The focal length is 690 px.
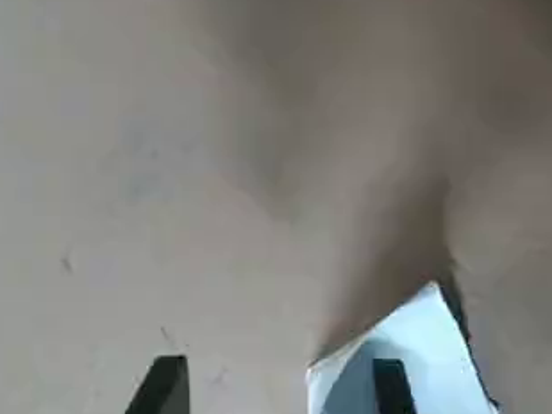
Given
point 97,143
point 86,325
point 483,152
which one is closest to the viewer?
point 483,152

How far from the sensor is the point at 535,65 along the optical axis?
0.164m

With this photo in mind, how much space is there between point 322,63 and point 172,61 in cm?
4.0

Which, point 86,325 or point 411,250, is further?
point 86,325

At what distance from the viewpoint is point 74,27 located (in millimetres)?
185

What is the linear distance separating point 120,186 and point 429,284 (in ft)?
0.295

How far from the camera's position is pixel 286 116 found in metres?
0.181

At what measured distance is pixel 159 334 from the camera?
210 millimetres

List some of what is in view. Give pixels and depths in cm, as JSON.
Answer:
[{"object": "white filter paper", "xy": [438, 363], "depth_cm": 19.2}]

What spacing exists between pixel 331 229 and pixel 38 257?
8.8cm

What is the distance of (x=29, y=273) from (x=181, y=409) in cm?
8.6

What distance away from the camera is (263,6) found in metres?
0.172

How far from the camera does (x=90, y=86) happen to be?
0.189 meters

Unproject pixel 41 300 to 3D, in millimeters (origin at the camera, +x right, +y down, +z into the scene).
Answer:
(-70, 28, 215)

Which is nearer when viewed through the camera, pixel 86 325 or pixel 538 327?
pixel 538 327

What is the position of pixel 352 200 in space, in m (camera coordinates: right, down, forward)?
(0.021, -0.002, 0.185)

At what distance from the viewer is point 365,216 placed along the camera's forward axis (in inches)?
7.30

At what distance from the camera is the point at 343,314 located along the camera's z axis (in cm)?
19.6
